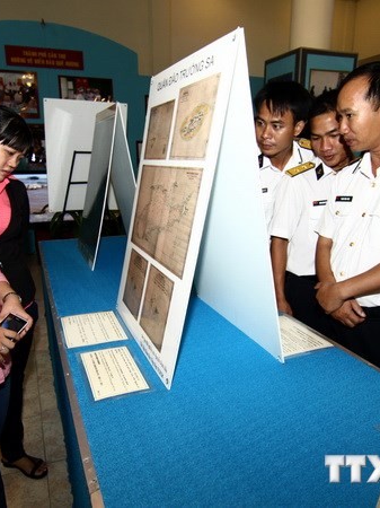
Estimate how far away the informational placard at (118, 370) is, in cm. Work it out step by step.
Edge pixels: (87, 379), (138, 367)
Actual size ≈ 14.8 cm
Apparent size = √((138 - 87)² + (379 - 367)²) = 52 px
Focal length ≈ 380 px
Depth = focal length × actual size / apparent size = 380 × 14.8 / 52 = 108.2 cm
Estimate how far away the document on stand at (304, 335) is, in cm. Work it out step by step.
Edge pixels: (281, 345), (333, 345)
Actual size ≈ 17.3 cm
Apparent size = 333 - 281 = 52 px
Depth = focal length × actual size / apparent size = 380 × 17.3 / 52 = 126.4 cm
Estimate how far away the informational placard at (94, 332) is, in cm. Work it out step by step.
Edge pixels: (63, 334), (121, 325)
Actual size ≈ 20.6 cm
Apparent size = √((121 - 63)² + (334 - 325)²) = 59 px
Depth = focal length × actual size / apparent size = 380 × 20.6 / 59 = 132.7 cm
